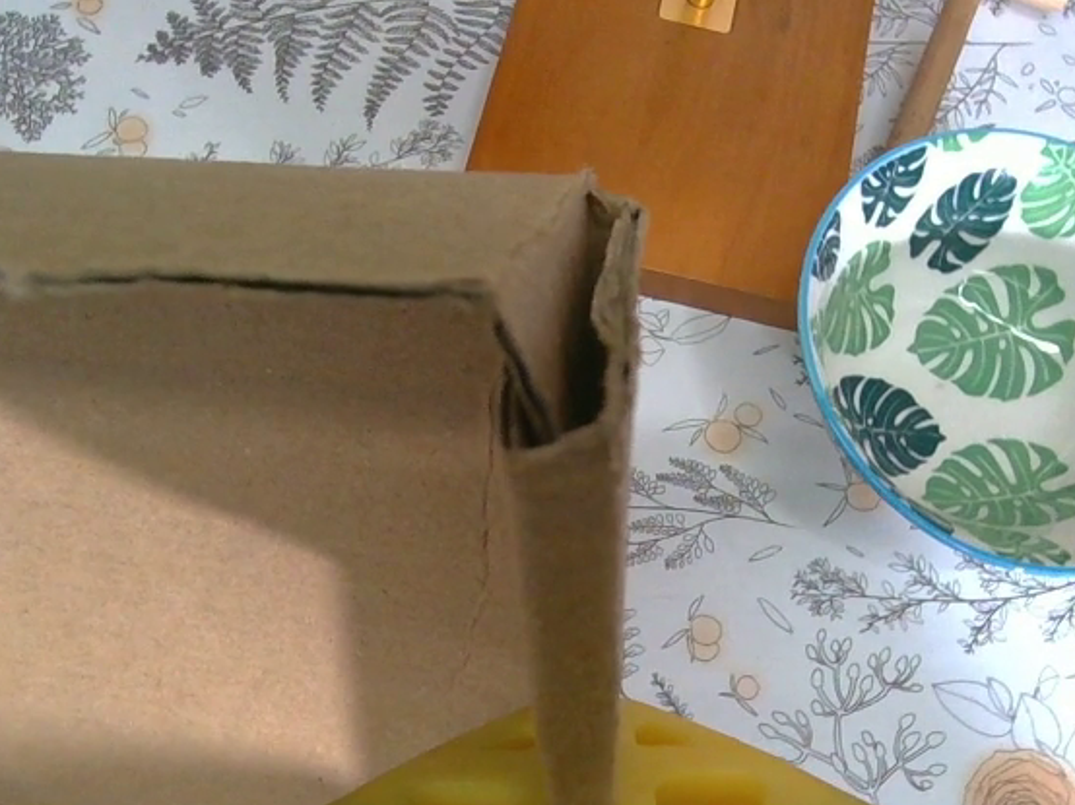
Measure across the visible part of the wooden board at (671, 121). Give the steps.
Physical span: about 11.8 cm
Opposite edges: (495, 79), (848, 164)
Span in pixels = sqrt((848 - 495)^2 + (164 - 79)^2) = 363 px
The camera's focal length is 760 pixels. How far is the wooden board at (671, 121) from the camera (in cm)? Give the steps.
Depth = focal length * physical span / span in pixels = 760 * 11.8 / 363 = 24.7 cm
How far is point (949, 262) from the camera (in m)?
0.238
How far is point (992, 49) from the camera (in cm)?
28.0
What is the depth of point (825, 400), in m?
0.184
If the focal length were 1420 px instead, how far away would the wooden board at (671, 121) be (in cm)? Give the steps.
Depth = focal length * physical span / span in pixels = 1420 * 11.8 / 363 = 46.2 cm
